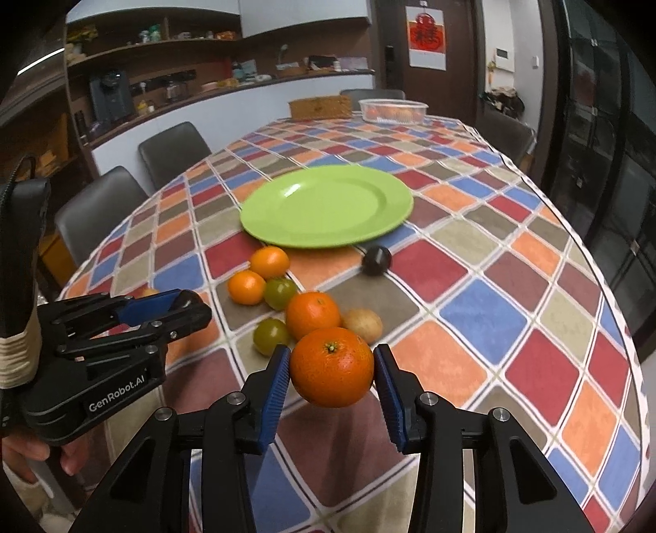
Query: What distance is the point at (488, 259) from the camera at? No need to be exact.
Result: That's 9 inches.
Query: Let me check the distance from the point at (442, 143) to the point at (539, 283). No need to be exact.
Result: 20 inches
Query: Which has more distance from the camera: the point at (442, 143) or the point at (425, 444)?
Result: The point at (442, 143) is more distant.
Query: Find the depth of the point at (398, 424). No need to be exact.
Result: Maybe 3 inches.
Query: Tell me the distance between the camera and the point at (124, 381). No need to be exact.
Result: It's 3 inches away.
